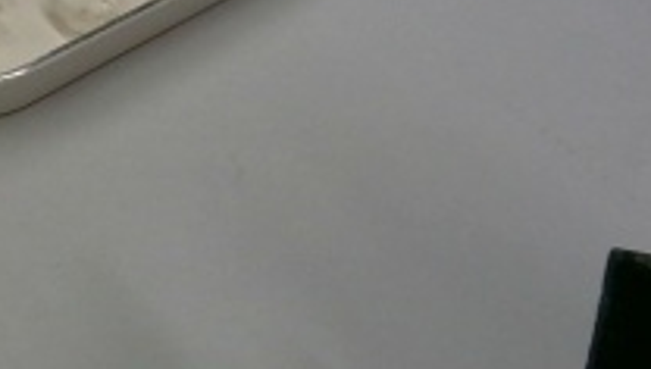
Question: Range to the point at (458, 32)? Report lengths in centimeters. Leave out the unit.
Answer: 22.6

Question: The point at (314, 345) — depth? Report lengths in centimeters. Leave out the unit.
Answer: 14.8

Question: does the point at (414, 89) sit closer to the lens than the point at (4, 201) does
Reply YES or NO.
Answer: NO

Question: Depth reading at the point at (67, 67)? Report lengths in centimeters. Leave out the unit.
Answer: 17.1

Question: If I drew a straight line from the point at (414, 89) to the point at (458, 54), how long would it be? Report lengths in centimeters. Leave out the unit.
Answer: 2.3

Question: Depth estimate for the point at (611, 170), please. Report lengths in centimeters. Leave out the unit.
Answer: 19.9

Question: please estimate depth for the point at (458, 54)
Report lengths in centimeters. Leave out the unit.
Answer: 21.9

